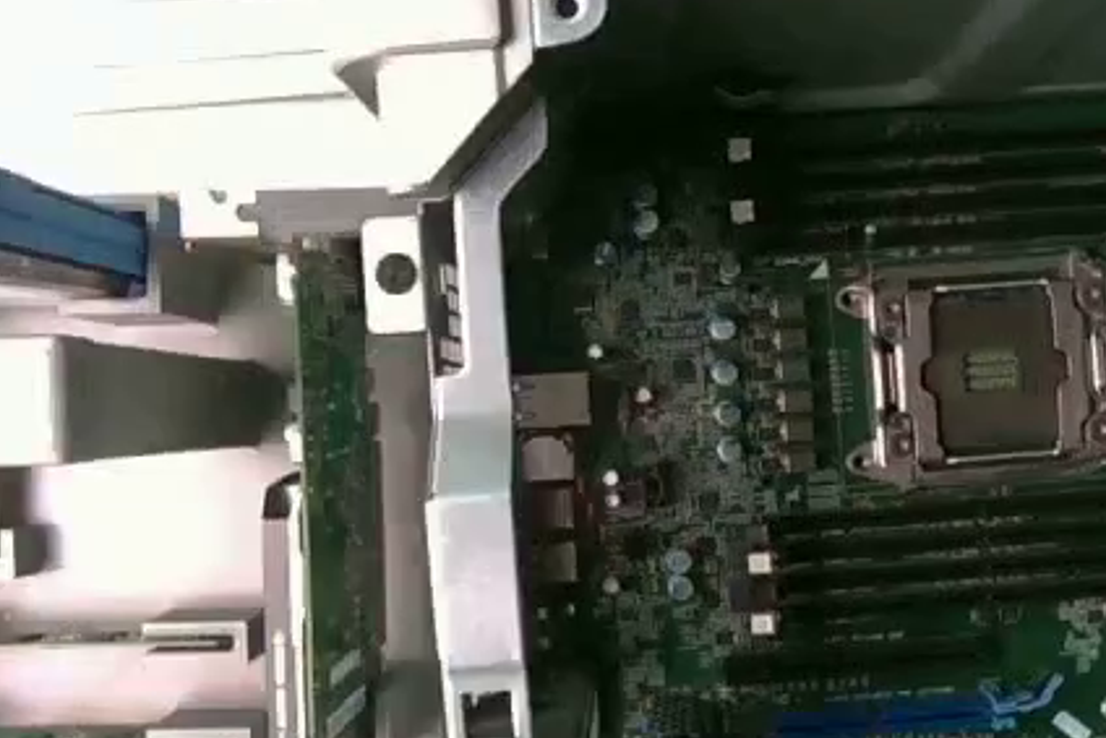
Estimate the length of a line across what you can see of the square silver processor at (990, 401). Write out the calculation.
True size: about 7.5 cm
Endpoints: (980, 261), (997, 479)
Apparent size = sqrt((997 - 980)^2 + (479 - 261)^2) = 219 px
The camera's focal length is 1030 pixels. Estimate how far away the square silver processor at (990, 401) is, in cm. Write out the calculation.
Distance from the camera = focal length * true size / apparent size = 1030 * 7.5 / 219 = 35.3 cm
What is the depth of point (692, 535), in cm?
35.1
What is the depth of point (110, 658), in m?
0.356
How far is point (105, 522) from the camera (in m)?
0.357
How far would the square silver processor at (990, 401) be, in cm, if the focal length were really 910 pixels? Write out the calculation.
Distance from the camera = focal length * true size / apparent size = 910 * 7.5 / 219 = 31.2 cm
